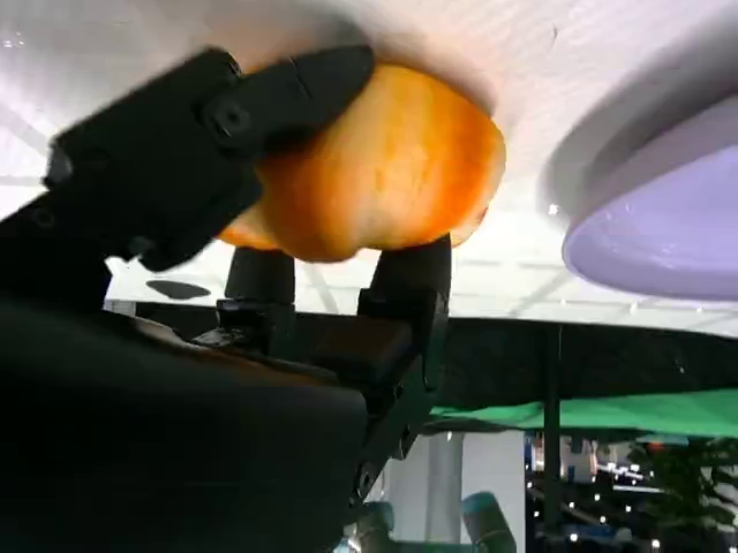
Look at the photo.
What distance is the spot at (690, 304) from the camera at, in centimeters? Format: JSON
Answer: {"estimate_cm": 36.2}
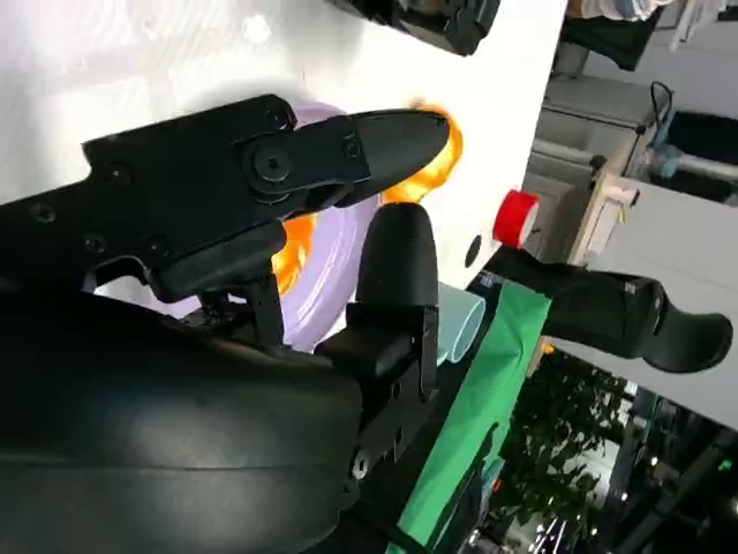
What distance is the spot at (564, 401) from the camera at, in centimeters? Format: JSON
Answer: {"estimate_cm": 397.1}
